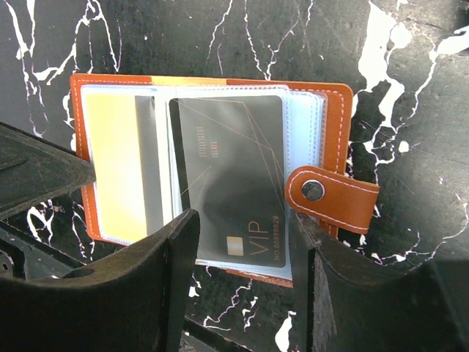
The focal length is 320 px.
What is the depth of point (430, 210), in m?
0.14
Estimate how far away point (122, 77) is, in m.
0.17
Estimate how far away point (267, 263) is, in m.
0.16
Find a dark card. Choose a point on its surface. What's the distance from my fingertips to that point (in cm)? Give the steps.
Where the fingertips would meet: at (241, 217), depth ~ 14.9 cm
Dark card: at (226, 128), depth ~ 14.8 cm
Ahead = object depth - fingertip depth = 14.8 - 14.9 = -0.1 cm
Right of the fingertips ~ -0.7 cm
Down from the fingertips ~ -4.1 cm
Total distance = sqrt(ahead**2 + right**2 + down**2) = sqrt((-0.1)**2 + (-0.7)**2 + (-4.1)**2) = 4.2 cm
